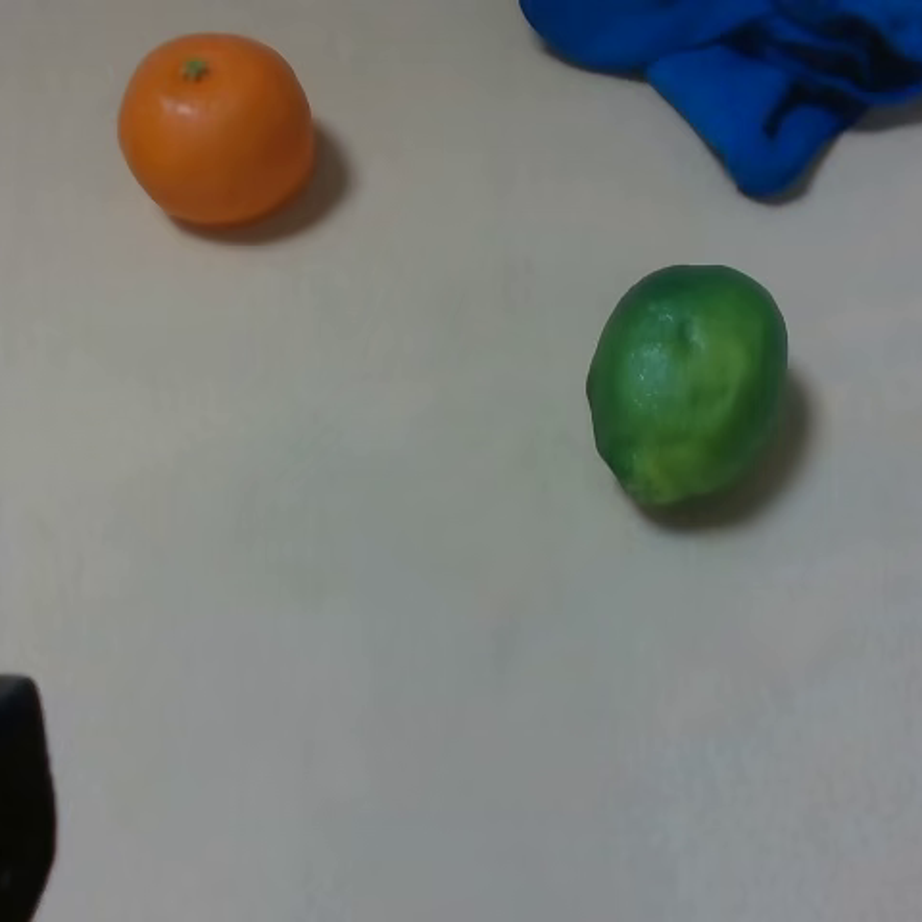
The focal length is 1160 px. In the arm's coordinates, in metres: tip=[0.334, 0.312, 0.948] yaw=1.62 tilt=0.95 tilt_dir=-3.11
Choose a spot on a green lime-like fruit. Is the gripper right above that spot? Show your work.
Green lime-like fruit: at (686, 383)
Spot straight below the gripper: below the image
Error right in the image ~ 0.064 m
Error up in the image ~ 0.170 m
Image right, in the arm's axes = (cos(yaw), sin(yaw)) = (cos(1.62), sin(1.62)) = (-0.049, 0.999)
Image up, in the arm's axes = (-sin(yaw), cos(yaw)) = (-0.999, -0.049)
Move = error right * image right + error up * image up = 0.064 * (-0.049, 0.999) + 0.170 * (-0.999, -0.049) = (-0.173, 0.056) m
New position = tip + move = (0.334, 0.312) + (-0.173, 0.056) = (0.161, 0.368) m
Distance to move = sqrt((-0.173)**2 + 0.056**2) = 0.182 m
Lined up (within 0.02 m)? 0.182 >= 0.02, so no
